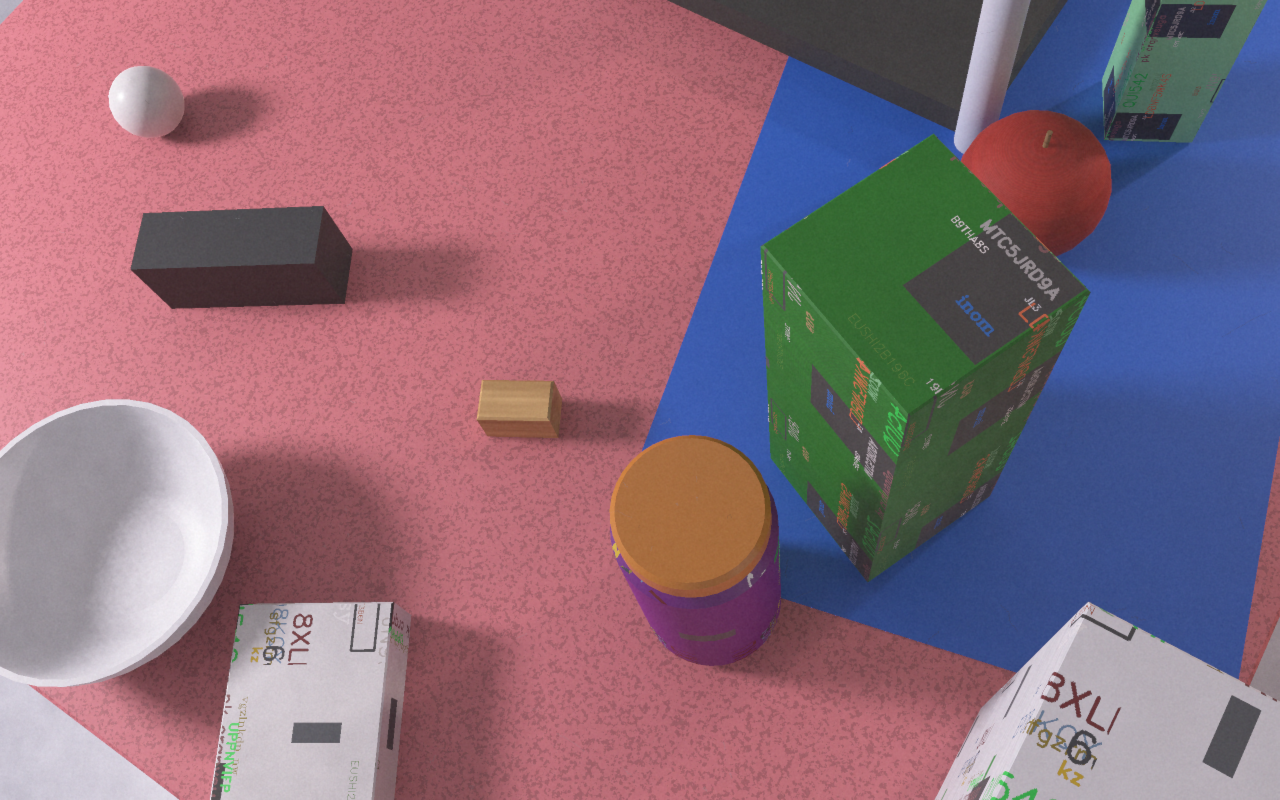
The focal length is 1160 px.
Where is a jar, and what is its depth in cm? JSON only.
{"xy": [699, 547], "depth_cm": 39.9}
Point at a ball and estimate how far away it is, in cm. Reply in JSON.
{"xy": [146, 101], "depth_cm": 64.3}
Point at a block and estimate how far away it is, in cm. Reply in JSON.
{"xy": [519, 408], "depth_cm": 55.3}
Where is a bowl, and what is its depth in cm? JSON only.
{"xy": [106, 541], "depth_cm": 57.4}
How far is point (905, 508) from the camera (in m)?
0.445
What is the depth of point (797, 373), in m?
0.423
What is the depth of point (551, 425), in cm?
55.5
